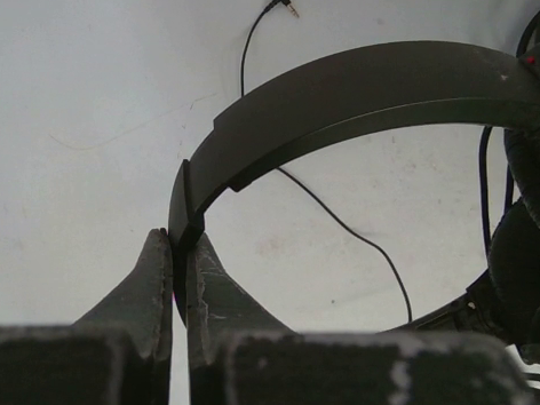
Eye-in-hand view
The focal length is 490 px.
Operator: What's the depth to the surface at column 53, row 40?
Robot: Maybe 44.3 cm.
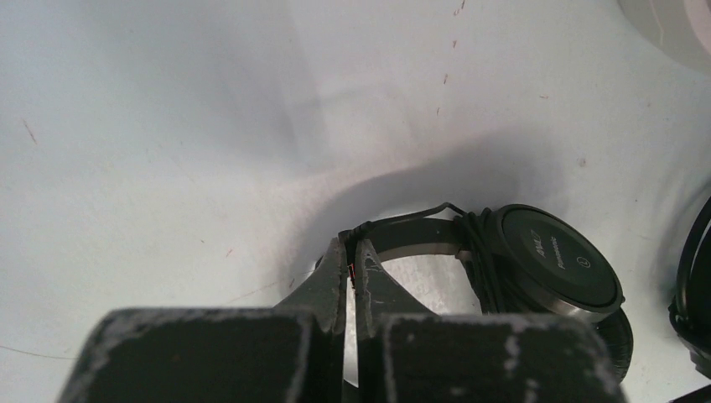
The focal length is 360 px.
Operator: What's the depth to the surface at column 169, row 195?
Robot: Maybe 15.8 cm.
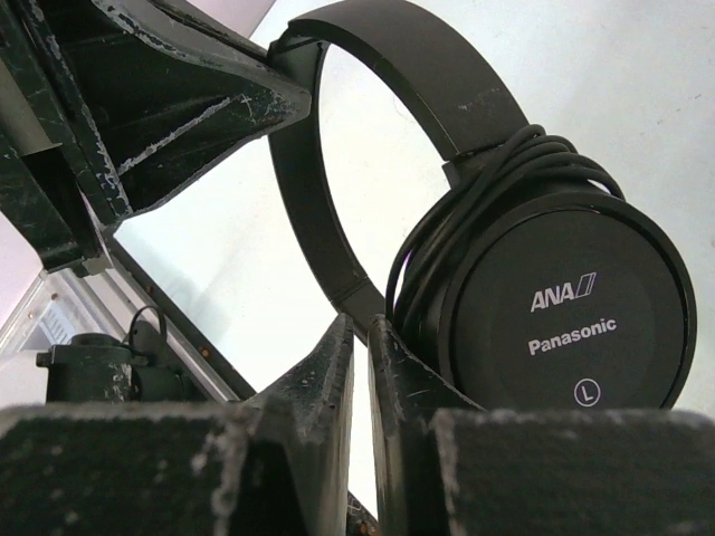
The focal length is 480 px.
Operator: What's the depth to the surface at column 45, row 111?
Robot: Maybe 10.2 cm.
